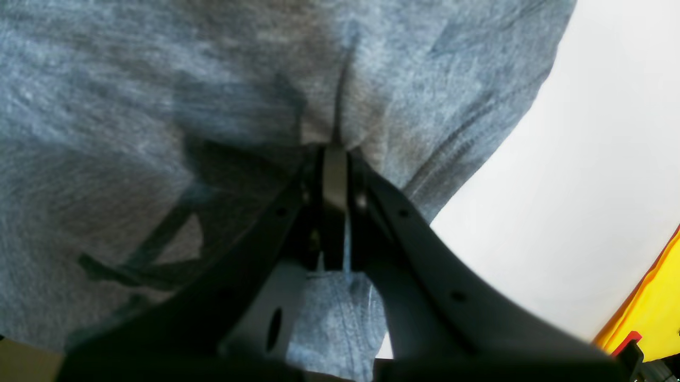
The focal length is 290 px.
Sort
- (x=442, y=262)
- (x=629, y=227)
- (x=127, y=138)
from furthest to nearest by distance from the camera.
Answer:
(x=629, y=227) → (x=127, y=138) → (x=442, y=262)

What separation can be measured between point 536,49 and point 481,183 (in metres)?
0.068

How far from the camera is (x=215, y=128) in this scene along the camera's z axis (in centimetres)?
10.7

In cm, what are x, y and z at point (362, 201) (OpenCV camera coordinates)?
(0.7, 0.3, 9.0)

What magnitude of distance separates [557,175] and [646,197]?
0.293ft

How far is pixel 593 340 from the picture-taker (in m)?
0.282

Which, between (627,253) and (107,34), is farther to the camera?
(627,253)

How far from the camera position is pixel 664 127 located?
0.171m

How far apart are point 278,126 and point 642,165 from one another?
225mm

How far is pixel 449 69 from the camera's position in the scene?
0.111m

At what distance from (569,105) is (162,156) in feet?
0.625

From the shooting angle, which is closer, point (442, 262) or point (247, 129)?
point (442, 262)

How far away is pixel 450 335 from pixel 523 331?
0.50 inches

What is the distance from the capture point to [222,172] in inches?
4.55

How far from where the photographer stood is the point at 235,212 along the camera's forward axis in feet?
0.397

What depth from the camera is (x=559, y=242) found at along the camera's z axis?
19.8cm

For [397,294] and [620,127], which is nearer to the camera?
[397,294]

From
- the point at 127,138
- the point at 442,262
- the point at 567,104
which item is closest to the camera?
the point at 442,262

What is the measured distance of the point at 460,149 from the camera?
0.129m

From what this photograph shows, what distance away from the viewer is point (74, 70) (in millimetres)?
91

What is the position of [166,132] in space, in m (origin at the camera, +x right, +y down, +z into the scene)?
(-0.063, -0.021, 0.105)

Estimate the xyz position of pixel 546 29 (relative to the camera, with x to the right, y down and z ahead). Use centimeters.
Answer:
(8.2, -6.4, 11.4)

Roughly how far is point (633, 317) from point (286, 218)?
0.369 metres
